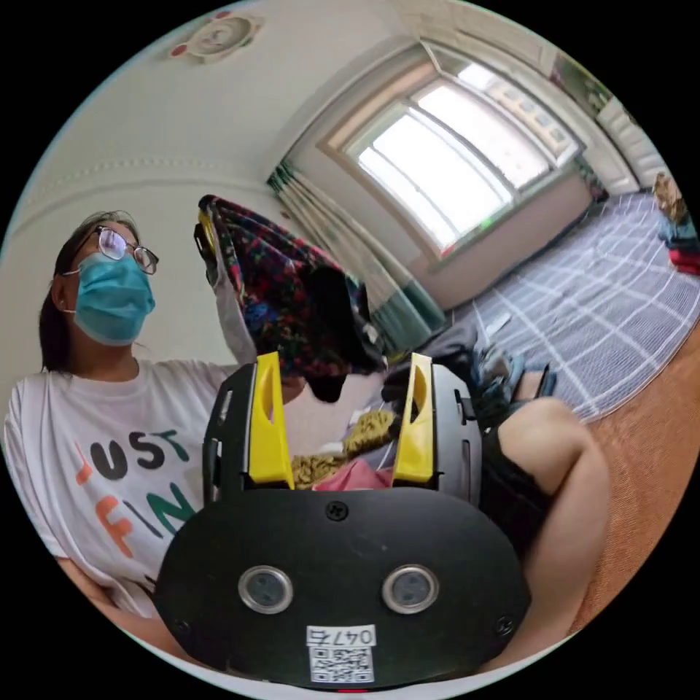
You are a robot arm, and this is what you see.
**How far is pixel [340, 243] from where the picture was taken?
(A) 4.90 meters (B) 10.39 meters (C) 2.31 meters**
(C) 2.31 meters

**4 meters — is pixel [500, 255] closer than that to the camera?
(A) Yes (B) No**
(A) Yes

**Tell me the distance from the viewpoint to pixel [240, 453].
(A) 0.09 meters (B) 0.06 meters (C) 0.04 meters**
(B) 0.06 meters

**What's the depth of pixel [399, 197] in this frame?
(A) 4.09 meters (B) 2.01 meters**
(B) 2.01 meters

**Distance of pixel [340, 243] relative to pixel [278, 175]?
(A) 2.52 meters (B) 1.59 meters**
(B) 1.59 meters

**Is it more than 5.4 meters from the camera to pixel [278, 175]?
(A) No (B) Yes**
(A) No

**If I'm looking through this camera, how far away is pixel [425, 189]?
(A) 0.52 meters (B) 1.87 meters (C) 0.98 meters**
(B) 1.87 meters

